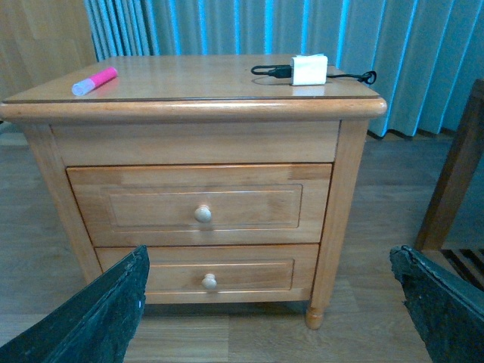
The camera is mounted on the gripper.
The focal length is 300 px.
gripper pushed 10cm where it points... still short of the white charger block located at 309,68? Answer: Yep
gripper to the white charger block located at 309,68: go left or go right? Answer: right
